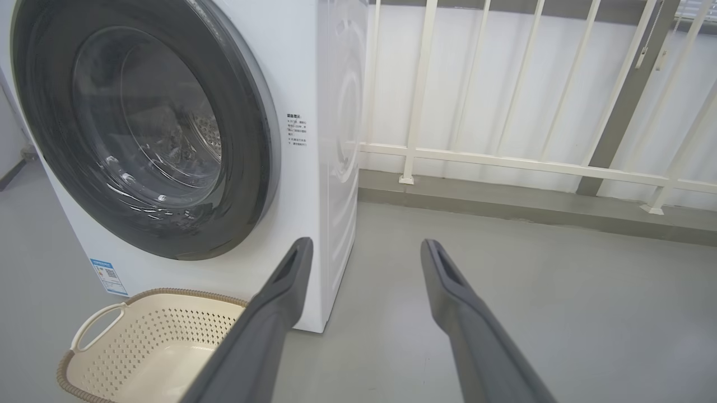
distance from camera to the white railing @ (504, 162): 47.9 in
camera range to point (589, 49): 40.7 in
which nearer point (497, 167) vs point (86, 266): Point (86, 266)
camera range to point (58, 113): 17.9 in
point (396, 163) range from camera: 54.6 in
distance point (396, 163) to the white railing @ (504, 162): 19.1 in
